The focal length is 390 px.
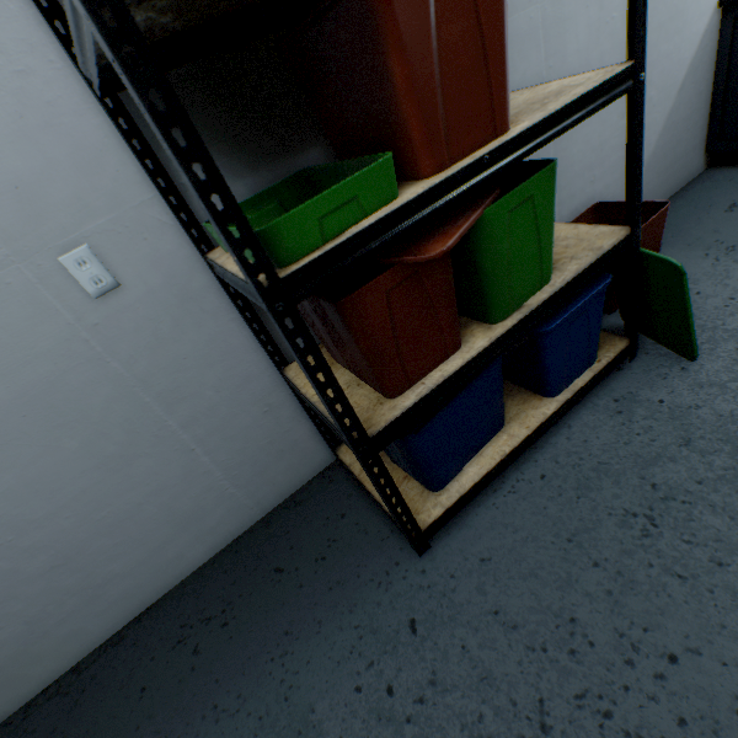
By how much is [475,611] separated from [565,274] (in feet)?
3.49

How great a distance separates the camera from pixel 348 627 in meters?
1.22

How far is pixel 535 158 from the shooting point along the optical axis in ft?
5.94

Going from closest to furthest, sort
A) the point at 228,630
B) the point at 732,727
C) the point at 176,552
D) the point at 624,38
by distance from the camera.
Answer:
the point at 732,727 < the point at 228,630 < the point at 176,552 < the point at 624,38

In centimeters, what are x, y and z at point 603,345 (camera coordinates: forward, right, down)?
(161, 97, -10)

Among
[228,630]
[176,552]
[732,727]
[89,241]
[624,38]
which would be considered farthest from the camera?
[624,38]

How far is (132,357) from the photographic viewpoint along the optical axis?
1.24 metres

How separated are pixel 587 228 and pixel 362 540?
1.41 m

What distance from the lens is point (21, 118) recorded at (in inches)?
37.6

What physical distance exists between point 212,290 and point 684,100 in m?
2.78

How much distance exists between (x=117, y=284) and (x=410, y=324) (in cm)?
85

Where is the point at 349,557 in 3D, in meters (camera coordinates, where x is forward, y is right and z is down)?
(1.40, -0.07, 0.68)

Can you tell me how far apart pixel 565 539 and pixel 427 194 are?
1064 mm

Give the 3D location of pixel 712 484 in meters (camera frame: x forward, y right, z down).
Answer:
(1.14, 1.02, 0.34)

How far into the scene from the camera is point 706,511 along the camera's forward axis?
110cm

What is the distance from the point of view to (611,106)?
1.95 meters

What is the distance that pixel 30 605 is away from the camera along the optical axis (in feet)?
4.39

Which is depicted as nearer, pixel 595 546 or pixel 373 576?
pixel 595 546

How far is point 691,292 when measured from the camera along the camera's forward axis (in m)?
1.78

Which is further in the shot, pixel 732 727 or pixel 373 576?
pixel 373 576

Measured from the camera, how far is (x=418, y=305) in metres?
1.00

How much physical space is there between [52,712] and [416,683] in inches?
52.6

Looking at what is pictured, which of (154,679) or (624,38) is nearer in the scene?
(154,679)
